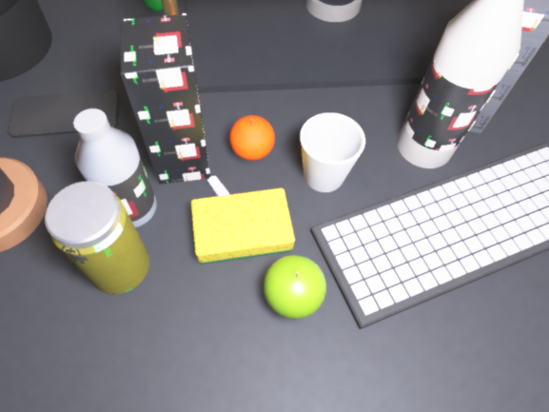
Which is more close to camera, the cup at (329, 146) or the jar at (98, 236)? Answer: the jar
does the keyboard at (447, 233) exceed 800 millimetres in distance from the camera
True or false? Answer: false
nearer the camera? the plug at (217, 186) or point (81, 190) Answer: point (81, 190)
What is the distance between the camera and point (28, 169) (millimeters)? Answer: roughly 547 millimetres
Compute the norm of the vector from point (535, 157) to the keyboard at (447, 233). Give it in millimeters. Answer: roughly 181 millimetres
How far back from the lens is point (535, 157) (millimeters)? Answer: roughly 604 millimetres
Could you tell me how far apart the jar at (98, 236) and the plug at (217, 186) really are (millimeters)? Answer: roughly 200 millimetres
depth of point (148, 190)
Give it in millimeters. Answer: roughly 526 millimetres
